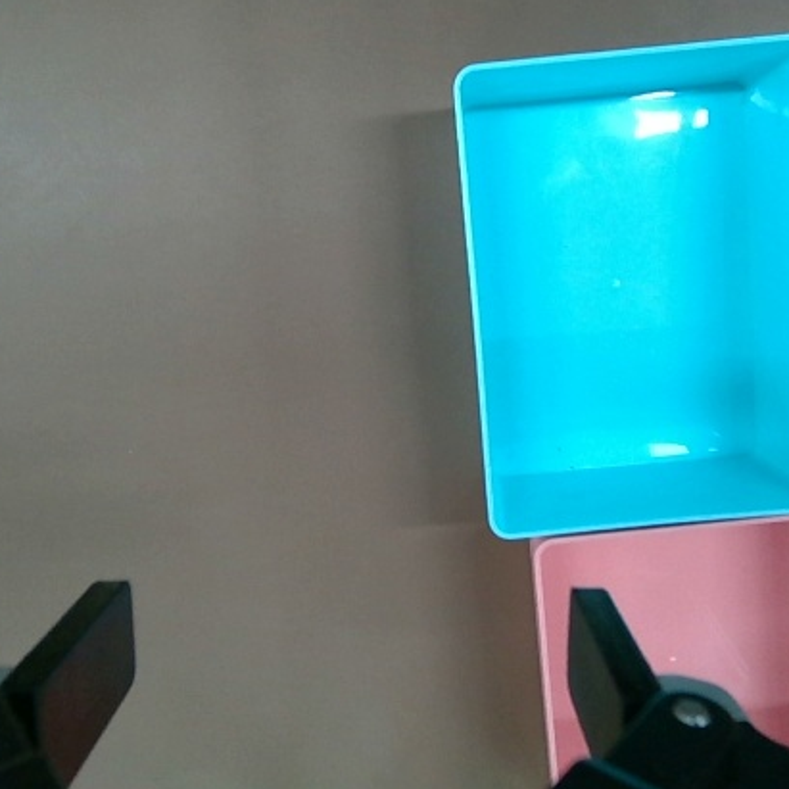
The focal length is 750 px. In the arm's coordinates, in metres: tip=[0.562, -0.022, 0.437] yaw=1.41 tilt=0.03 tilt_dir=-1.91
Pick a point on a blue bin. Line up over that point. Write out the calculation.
Blue bin: at (645, 58)
Where the gripper would land: (402, 347)
Offset right in the picture ≈ 0.164 m
Offset up in the picture ≈ 0.200 m
Picture right, in the arm's axes = (cos(yaw), sin(yaw)) = (cos(1.41), sin(1.41)) = (0.160, 0.987)
Picture up, in the arm's axes = (-sin(yaw), cos(yaw)) = (-0.987, 0.160)
Move = offset right × picture right + offset up × picture up = 0.164 × (0.160, 0.987) + 0.200 × (-0.987, 0.160) = (-0.171, 0.194) m
Goal = tip + move = (0.562, -0.022) + (-0.171, 0.194) = (0.391, 0.172) m
Length of the move = √((-0.171)² + 0.194²) = 0.259 m
Lined up already (within 0.02 m)? 0.259 ≥ 0.02, so no
